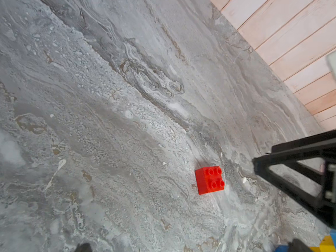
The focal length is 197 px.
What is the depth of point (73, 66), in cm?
21.2
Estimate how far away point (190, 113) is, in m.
0.30
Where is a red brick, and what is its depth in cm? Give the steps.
Pixel: (210, 180)
Opposite edges: (196, 182), (222, 176)
Size in the image = √((222 - 196)² + (182 - 176)²) = 27 px
Actual size ≈ 3.6 cm
Depth = focal length · actual size / size in the image = 197 · 3.6 / 27 = 26.3 cm
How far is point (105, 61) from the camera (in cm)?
23.8
